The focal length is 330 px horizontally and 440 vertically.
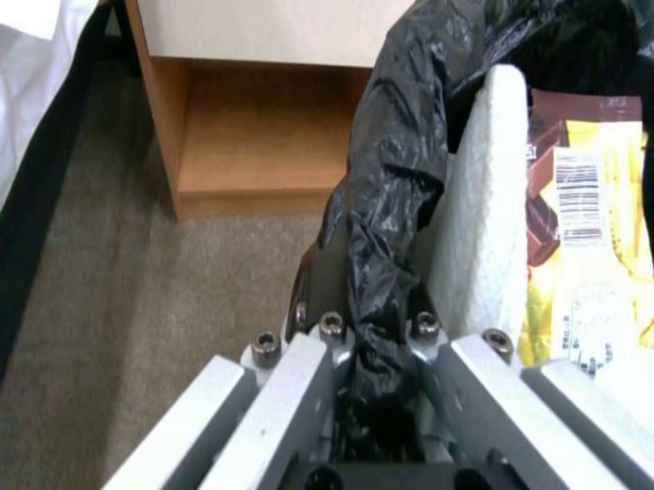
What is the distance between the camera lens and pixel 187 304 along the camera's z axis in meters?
0.58

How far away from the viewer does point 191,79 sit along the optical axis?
722 millimetres

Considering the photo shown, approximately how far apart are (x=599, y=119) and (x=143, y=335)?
1.981 feet

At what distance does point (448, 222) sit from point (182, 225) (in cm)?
61.3

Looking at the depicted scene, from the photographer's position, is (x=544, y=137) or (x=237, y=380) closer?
(x=237, y=380)

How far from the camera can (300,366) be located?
0.08 metres

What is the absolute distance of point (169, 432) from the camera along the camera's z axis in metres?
0.07

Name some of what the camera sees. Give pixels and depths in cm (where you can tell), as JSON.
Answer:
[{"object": "white slipper", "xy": [485, 217]}, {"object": "yellow-silver wrapper", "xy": [600, 224], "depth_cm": 14.7}, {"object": "bag", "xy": [392, 197], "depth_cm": 10.8}]

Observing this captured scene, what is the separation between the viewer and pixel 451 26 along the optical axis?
4.86 inches

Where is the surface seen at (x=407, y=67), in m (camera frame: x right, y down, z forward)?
(0.029, -0.046, 0.119)

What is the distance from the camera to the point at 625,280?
0.14 m

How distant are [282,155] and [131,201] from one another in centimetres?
30.1

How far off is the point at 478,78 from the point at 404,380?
89 millimetres

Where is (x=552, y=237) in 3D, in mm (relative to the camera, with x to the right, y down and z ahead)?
(100, -1, 148)

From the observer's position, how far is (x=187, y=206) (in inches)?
24.96

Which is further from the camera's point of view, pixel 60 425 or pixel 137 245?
pixel 137 245

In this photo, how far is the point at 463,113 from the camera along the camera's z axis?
129 millimetres

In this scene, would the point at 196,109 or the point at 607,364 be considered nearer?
the point at 607,364
